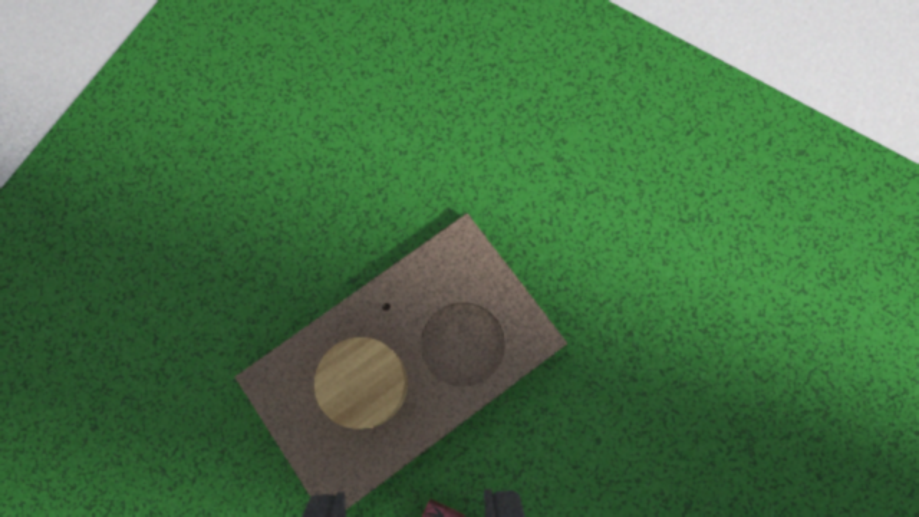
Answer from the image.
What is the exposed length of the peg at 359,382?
1.6 cm
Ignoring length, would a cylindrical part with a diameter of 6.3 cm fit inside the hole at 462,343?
no
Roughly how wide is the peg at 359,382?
4.0 cm
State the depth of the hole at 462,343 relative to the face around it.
0.6 cm
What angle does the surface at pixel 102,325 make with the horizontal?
0 deg
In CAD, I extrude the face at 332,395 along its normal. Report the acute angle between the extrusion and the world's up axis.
0 deg
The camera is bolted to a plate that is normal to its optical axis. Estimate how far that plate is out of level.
14 deg
